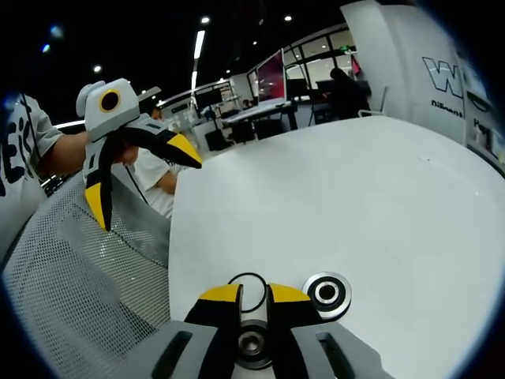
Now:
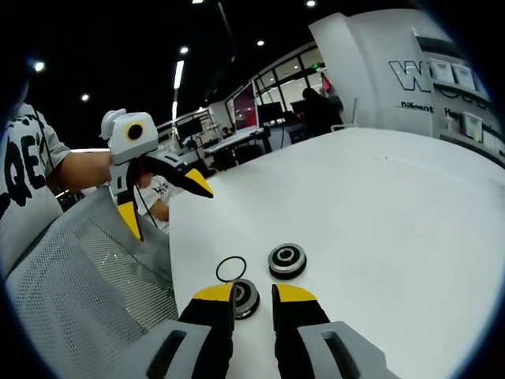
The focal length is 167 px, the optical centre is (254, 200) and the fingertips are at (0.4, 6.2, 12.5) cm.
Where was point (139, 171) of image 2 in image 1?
[122, 146]
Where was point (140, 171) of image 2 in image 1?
[123, 146]
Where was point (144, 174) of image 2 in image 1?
[128, 148]
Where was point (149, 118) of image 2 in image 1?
[127, 85]
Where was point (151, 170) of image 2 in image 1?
[134, 142]
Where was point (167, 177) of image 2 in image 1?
[150, 147]
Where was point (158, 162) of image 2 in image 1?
[142, 134]
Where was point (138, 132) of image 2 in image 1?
[113, 101]
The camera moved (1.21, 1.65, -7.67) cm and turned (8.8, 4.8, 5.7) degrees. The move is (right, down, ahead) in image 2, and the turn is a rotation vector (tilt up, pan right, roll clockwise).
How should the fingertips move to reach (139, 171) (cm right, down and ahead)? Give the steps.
Match in image 1: (122, 146)
Lens distortion: too large to triangulate
Depth ≈ 22.0 cm
Right of the camera ≈ -18.6 cm
Down from the camera ≈ -4.6 cm
From the fingertips = (right, down, depth) − fingertips = (-18.6, -4.6, 22.0) − (0.4, 6.2, 12.5) = (-19.0, -10.8, 9.5) cm
Between the fingers? no
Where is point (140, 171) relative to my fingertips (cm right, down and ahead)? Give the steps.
Match in image 1: (123, 146)
Lens distortion: too large to triangulate
Depth ≈ 22.1 cm
Right of the camera ≈ -18.3 cm
Down from the camera ≈ -4.6 cm
From the fingertips = (right, down, depth) − fingertips = (-18.3, -4.6, 22.1) − (0.4, 6.2, 12.5) = (-18.7, -10.8, 9.6) cm
Between the fingers? no
